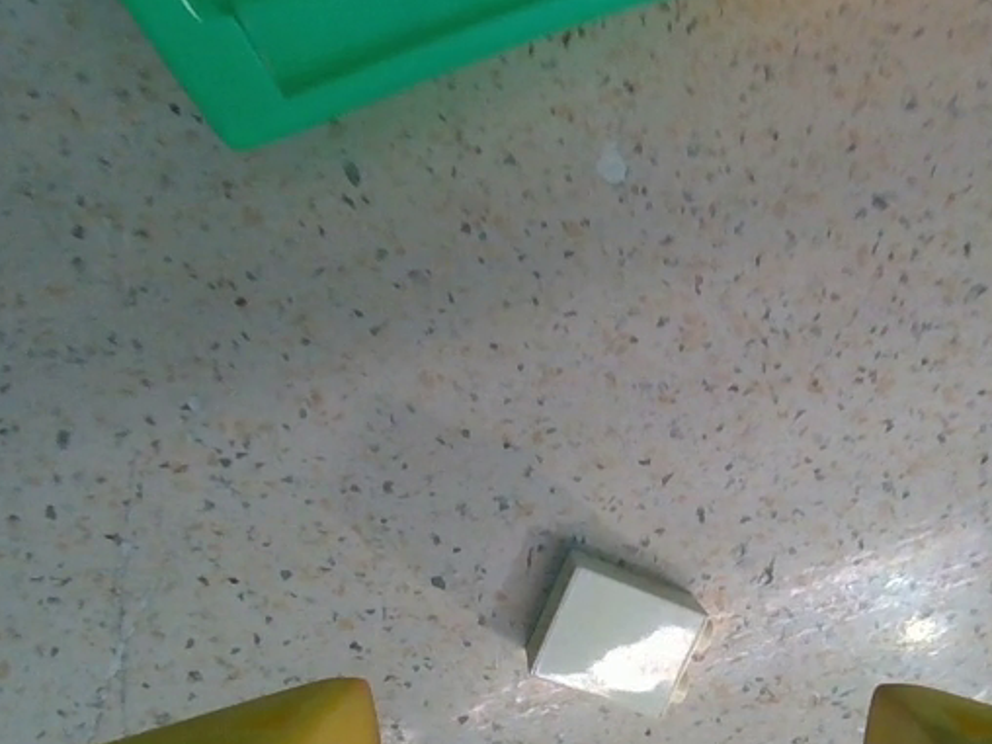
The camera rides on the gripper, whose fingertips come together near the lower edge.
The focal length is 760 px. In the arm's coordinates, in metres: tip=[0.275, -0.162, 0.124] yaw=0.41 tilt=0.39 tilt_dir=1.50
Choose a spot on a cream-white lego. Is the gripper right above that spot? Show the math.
Cream-white lego: pixel (612, 631)
Where the gripper would land: (544, 518)
Error right in the picture ≈ 0.016 m
Error up in the picture ≈ -0.026 m
Picture right, in the arm's axes = (cos(yaw), sin(yaw)) = (cos(0.41), sin(0.41)) = (0.917, 0.399)
Picture up, in the arm's axes = (-sin(yaw), cos(yaw)) = (-0.399, 0.917)
Move = error right × picture right + error up × picture up = 0.016 × (0.917, 0.399) + (-0.026) × (-0.399, 0.917) = (0.025, -0.017) m
New position = tip + move = (0.275, -0.162) + (0.025, -0.017) = (0.300, -0.179) m
Distance to move = √(0.025² + (-0.017)²) = 0.030 m
Lined up (within 0.02 m)? 0.030 ≥ 0.02, so no
